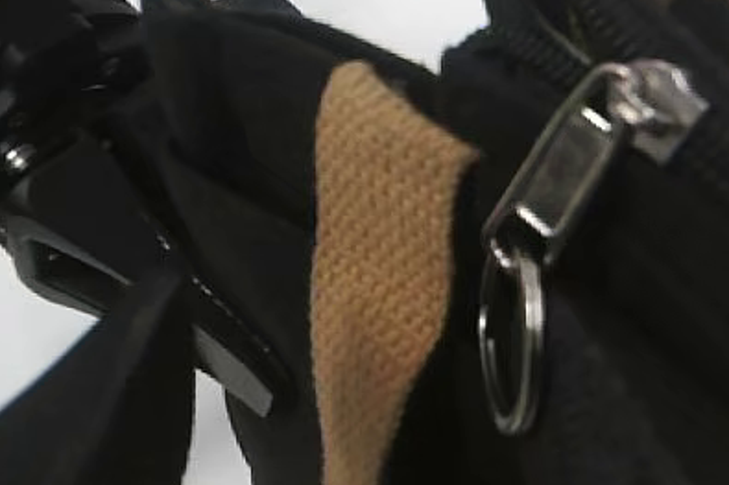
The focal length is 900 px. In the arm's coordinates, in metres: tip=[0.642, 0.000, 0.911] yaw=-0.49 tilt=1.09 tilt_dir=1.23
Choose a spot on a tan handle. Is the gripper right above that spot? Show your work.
Tan handle: at (373, 281)
Spot straight below the gripper: (381, 381)
Offset right in the image ~ 0.001 m
Offset up in the image ~ 0.012 m
Image right, in the arm's axes = (cos(yaw), sin(yaw)) = (cos(-0.49), sin(-0.49)) = (0.882, -0.471)
Image up, in the arm's axes = (-sin(yaw), cos(yaw)) = (0.471, 0.882)
Move = offset right * image right + offset up * image up = 0.001 * (0.882, -0.471) + 0.012 * (0.471, 0.882) = (0.007, 0.010) m
Target = tip + move = (0.642, 0.000) + (0.007, 0.010) = (0.649, 0.010) m
Distance to move = sqrt(0.007**2 + 0.010**2) = 0.012 m
Lined up (within 0.02 m)? 0.012 < 0.02, so yes
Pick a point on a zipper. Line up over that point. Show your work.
Zipper: at (585, 157)
Spot straight below the gripper: (381, 381)
Offset right in the image ~ 0.033 m
Offset up in the image ~ 0.010 m
Image right, in the arm's axes = (cos(yaw), sin(yaw)) = (cos(-0.49), sin(-0.49)) = (0.882, -0.471)
Image up, in the arm's axes = (-sin(yaw), cos(yaw)) = (0.471, 0.882)
Move = offset right * image right + offset up * image up = 0.033 * (0.882, -0.471) + 0.010 * (0.471, 0.882) = (0.034, -0.007) m
Target = tip + move = (0.642, 0.000) + (0.034, -0.007) = (0.676, -0.007) m
Distance to move = sqrt(0.034**2 + (-0.007)**2) = 0.035 m
Already lined up (within 0.02 m)? 0.035 >= 0.02, so no
